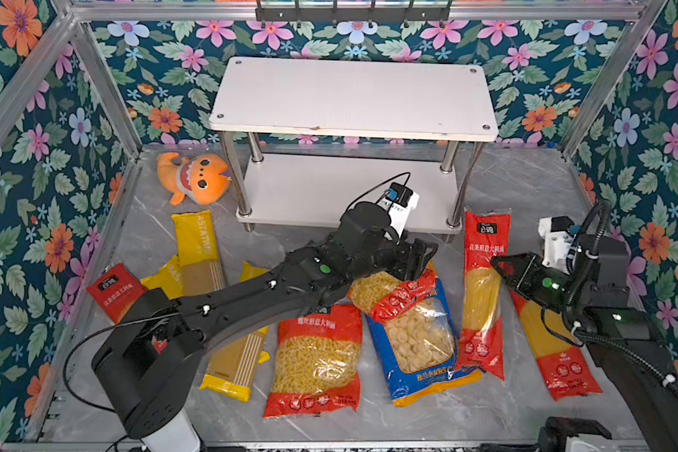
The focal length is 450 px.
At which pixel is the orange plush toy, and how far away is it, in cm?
(205, 178), 105.8 cm
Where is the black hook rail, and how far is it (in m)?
(293, 14), 0.937 m
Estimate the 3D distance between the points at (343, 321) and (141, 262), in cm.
47.3
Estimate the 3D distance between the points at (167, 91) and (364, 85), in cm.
54.4
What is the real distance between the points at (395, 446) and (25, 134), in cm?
88.2
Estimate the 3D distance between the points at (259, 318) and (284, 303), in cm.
3.5
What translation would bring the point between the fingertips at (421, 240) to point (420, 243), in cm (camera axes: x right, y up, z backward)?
-2.0, 0.6, 8.8
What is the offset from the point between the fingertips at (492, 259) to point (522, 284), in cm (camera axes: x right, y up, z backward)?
0.8, -2.2, 10.6
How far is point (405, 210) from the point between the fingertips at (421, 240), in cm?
11.3
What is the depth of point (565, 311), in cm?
62.7
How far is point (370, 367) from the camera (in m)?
0.867
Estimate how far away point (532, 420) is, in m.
0.810
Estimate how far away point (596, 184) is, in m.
1.155
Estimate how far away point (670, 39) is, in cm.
90.4
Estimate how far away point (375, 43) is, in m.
1.037
